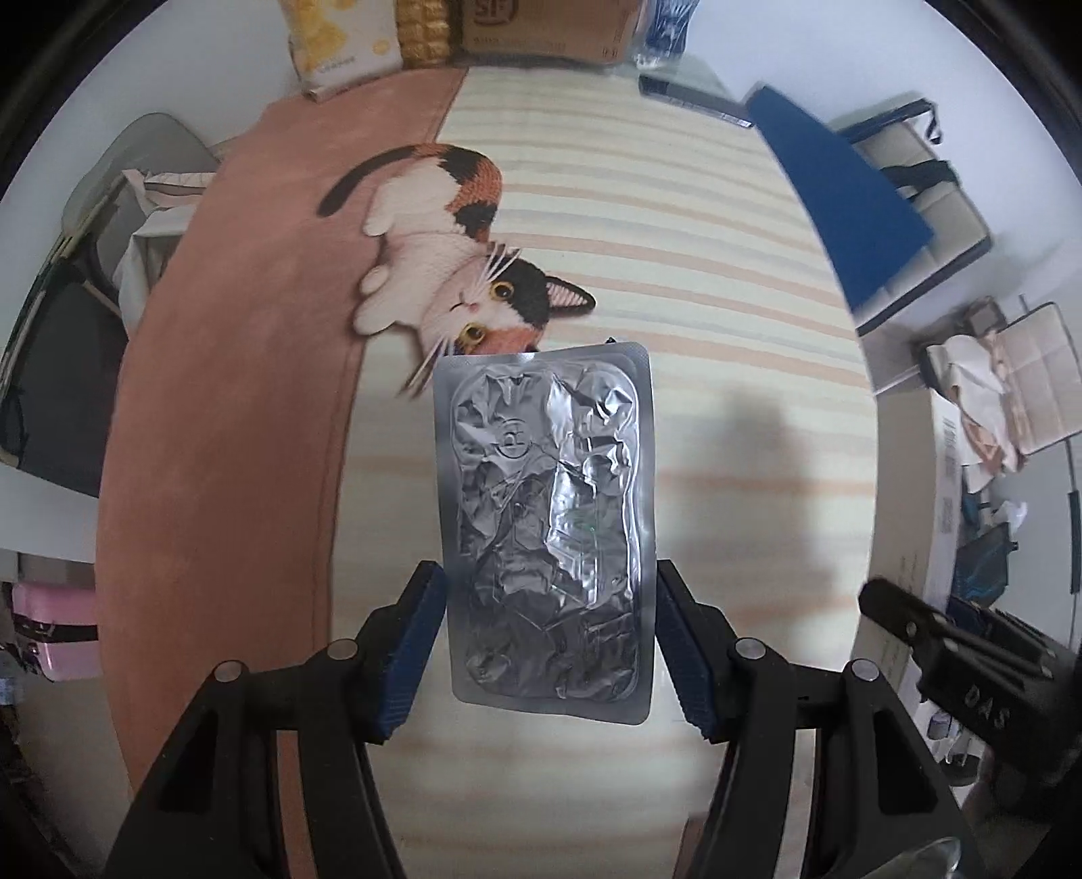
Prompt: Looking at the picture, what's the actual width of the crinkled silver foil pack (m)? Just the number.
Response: 0.054

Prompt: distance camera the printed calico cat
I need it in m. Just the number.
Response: 0.300

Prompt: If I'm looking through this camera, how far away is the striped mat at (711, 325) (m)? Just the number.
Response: 0.306

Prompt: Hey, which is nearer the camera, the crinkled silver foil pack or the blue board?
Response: crinkled silver foil pack

